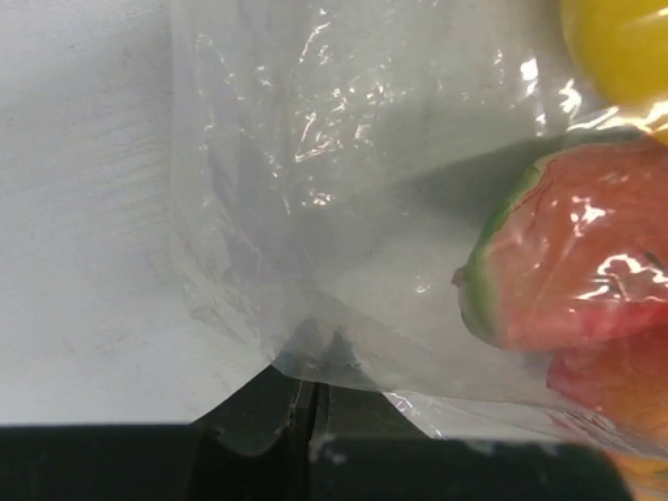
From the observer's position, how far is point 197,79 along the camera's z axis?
12.7cm

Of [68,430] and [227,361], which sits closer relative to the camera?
[68,430]

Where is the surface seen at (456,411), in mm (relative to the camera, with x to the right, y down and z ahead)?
(46, 61, 191)

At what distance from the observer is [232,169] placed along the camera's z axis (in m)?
0.139

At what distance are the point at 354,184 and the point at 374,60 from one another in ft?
0.102

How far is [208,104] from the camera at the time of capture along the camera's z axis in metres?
0.131

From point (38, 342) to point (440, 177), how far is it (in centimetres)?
13.2

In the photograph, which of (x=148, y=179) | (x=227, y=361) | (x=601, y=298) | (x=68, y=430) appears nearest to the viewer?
(x=68, y=430)

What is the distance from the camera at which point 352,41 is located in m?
0.125

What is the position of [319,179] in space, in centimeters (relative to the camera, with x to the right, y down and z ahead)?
(-0.4, -1.9, 13.9)

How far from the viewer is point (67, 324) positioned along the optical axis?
0.158 metres

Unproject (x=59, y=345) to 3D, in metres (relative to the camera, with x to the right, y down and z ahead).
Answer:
(-0.087, 0.030, 0.162)

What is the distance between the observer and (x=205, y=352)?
6.86 inches

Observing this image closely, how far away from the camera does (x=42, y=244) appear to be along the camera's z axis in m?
0.143

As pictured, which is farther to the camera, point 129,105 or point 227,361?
point 227,361

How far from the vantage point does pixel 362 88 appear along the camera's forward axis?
0.130m

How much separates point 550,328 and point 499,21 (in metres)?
0.074

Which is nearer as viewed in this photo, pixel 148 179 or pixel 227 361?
pixel 148 179

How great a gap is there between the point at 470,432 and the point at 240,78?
0.156 metres

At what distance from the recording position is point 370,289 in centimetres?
15.5

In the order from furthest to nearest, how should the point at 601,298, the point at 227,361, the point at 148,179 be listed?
1. the point at 227,361
2. the point at 148,179
3. the point at 601,298

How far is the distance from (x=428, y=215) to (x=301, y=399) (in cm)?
7.3

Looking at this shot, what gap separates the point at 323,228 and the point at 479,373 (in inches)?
3.06
